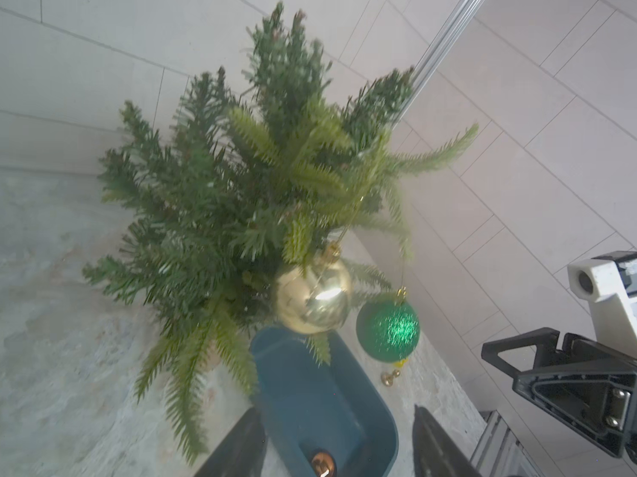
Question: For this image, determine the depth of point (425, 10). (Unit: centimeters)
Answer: 62.4

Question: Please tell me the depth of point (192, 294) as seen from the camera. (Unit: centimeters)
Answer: 23.1

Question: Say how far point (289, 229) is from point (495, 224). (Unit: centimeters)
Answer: 63.9

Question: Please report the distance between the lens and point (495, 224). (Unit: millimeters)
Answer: 648

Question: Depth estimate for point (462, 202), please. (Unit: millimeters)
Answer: 699

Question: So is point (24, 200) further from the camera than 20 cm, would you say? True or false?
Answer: True

